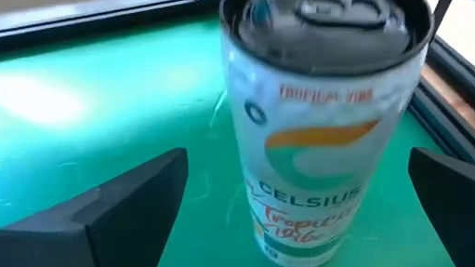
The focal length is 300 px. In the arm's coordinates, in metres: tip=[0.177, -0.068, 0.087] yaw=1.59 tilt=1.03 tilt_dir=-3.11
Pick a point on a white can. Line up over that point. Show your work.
White can: pixel (324, 113)
Going straight down, the gripper lands at: (308, 164)
Gap right in the image ≈ 0.002 m
Gap up in the image ≈ -0.006 m, after correcting for the viewing angle (in raw pixels, the point is above the landing spot)
Image right, in the arm's axes = (cos(yaw), sin(yaw)) = (cos(1.59), sin(1.59)) = (-0.019, 1.000)
Image up, in the arm's axes = (-sin(yaw), cos(yaw)) = (-1.000, -0.019)
Move = gap right × image right + gap up × image up = 0.002 × (-0.019, 1.000) + (-0.006) × (-1.000, -0.019) = (0.006, 0.002) m
Goal = tip + move = (0.177, -0.068) + (0.006, 0.002) = (0.183, -0.066) m
Distance to move = √(0.006² + 0.002²) = 0.006 m
Lined up before the move (within 0.02 m)? 0.006 < 0.02, so yes
